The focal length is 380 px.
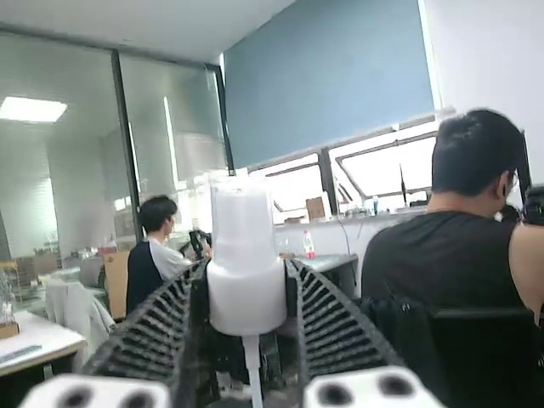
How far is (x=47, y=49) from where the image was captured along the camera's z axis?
106.22 inches

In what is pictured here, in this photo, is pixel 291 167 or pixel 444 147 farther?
pixel 291 167

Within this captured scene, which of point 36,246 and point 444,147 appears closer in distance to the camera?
point 444,147

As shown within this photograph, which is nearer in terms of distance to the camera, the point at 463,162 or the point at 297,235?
the point at 463,162

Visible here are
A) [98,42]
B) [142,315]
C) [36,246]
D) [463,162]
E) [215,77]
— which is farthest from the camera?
[215,77]

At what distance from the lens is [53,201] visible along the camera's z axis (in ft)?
8.60

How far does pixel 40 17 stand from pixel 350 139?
223.9cm

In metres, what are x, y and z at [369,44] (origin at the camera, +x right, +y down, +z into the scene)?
(0.652, -0.986, 2.471)

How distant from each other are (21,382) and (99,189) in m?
1.78

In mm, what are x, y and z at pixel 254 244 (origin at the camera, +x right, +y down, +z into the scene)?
(-4, 14, 117)

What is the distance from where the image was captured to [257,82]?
124.74 inches

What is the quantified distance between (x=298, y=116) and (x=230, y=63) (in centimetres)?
90.0

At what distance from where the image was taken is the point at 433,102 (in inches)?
88.31

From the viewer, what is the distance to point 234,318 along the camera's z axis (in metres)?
0.12

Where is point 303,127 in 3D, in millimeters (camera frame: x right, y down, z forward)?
(276, -535, 2896)

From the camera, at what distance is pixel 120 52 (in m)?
3.04

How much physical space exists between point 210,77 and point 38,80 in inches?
54.90

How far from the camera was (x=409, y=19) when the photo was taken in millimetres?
2286

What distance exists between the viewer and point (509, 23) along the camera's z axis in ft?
6.37

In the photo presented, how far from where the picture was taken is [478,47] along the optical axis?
6.715 ft

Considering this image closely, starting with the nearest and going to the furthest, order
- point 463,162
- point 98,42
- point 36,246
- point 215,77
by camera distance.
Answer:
point 463,162 → point 36,246 → point 98,42 → point 215,77

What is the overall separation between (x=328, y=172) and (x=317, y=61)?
0.80m

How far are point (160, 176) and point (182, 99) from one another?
71.4cm
